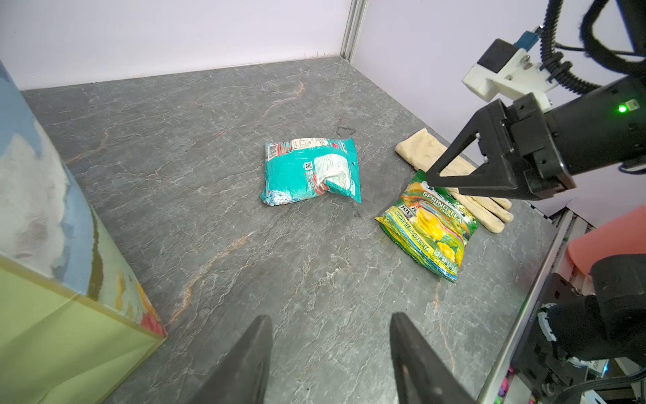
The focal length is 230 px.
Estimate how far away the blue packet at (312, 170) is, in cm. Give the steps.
Real size ≈ 14.8 cm
Endpoints: (265, 172), (358, 169)
Apparent size = √((358 − 265)² + (172 − 169)²) = 93 px
Depth = focal length × real size / apparent size = 230 × 14.8 / 93 = 36.6 cm
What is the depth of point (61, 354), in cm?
13.8
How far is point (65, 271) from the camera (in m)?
0.120
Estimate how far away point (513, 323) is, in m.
0.314
